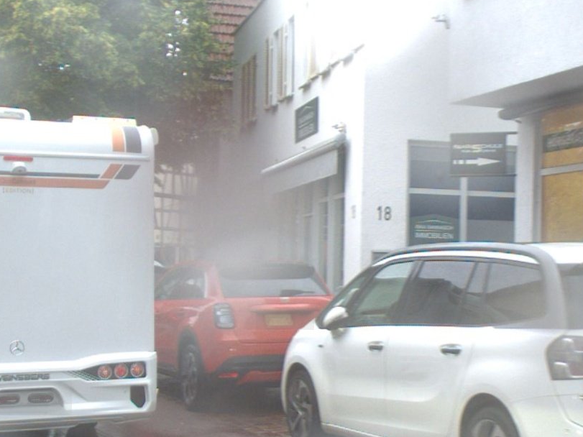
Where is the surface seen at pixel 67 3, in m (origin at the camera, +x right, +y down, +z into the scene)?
(-3.86, -3.53, 20.51)

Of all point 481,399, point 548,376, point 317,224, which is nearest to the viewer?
point 548,376

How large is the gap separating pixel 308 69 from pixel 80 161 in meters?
12.7

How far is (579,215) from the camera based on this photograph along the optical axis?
1372 centimetres

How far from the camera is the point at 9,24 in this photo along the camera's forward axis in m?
21.1

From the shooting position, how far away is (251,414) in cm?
1173

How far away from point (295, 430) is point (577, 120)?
5.96 meters

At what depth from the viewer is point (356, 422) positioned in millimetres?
8894

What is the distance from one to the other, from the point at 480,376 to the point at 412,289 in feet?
3.62

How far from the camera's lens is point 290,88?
2279cm

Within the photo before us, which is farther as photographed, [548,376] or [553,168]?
[553,168]

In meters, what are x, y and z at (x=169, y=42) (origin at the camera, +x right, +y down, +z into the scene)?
(-2.24, -3.09, 21.76)

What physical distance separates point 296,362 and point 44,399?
7.09 ft

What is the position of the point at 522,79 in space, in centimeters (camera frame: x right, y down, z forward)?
(240, -138, 1205)

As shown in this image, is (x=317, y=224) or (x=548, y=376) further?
(x=317, y=224)

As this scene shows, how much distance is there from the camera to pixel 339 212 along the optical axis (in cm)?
1935

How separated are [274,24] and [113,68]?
520cm

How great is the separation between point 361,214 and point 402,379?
31.0ft

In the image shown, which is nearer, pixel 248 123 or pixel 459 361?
pixel 459 361

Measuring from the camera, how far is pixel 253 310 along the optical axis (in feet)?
39.0

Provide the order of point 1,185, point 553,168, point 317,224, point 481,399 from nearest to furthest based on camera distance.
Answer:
point 481,399, point 1,185, point 553,168, point 317,224

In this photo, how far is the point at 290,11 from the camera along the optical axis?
22958 millimetres

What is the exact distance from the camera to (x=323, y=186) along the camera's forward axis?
20.4m
